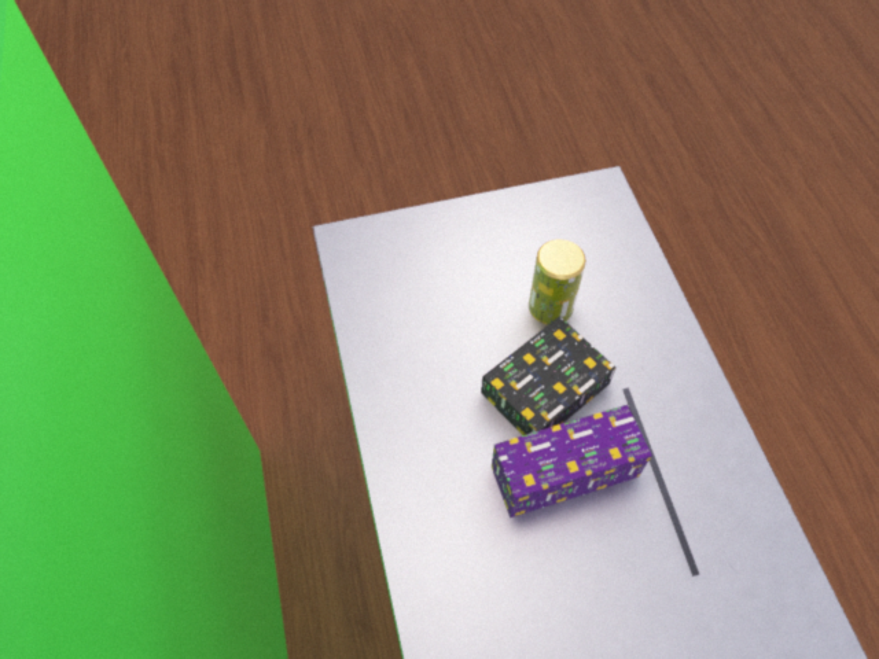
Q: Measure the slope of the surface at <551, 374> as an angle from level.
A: Approx. 0 deg
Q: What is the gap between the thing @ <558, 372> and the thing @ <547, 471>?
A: Approx. 7 millimeters
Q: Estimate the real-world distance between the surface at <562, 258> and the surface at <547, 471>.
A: Approx. 282 millimeters
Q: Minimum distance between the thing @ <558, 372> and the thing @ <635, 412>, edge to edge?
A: Approx. 18 millimeters
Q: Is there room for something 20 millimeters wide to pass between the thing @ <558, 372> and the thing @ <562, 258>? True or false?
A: False
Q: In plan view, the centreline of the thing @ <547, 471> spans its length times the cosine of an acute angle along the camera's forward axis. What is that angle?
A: Approx. 73 deg
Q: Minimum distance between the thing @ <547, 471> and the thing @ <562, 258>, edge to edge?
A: Approx. 171 millimeters
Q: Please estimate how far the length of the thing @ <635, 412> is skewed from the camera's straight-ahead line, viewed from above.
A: Approx. 11 deg
